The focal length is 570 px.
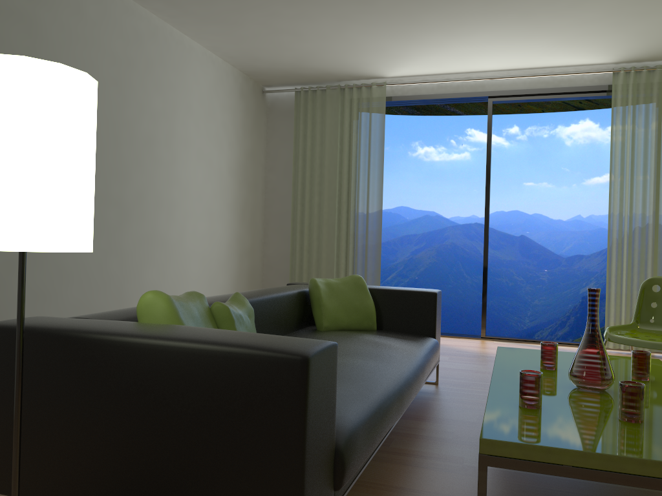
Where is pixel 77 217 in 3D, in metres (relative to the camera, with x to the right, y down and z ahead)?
(-0.55, -0.07, 1.25)

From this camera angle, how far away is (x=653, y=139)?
16.9ft

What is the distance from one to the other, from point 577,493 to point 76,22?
12.4 feet

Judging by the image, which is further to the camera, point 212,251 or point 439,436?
point 212,251

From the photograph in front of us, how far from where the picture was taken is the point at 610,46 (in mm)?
4821

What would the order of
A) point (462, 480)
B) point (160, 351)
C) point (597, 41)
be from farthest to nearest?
point (597, 41), point (462, 480), point (160, 351)

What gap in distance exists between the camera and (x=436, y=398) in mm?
3400

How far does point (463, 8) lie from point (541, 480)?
327 centimetres

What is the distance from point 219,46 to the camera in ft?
16.8

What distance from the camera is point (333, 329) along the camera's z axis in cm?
342

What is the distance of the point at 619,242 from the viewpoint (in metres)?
5.23

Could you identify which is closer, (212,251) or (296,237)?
(212,251)

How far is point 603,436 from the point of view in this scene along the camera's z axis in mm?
1678

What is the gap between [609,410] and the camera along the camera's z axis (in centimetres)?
196

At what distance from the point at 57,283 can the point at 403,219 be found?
9.01 m

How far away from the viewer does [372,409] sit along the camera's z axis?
1.93 metres

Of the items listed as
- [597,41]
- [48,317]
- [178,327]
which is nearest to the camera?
[178,327]

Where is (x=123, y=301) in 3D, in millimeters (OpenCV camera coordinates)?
(-1512, 389, 4183)

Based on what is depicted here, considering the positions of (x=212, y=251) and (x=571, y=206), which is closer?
(x=212, y=251)

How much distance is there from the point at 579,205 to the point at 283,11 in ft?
28.2

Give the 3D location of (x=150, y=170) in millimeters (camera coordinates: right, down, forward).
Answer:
(-1398, -603, 4437)

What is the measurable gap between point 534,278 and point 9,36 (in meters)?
10.2

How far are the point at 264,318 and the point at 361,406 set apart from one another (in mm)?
1129
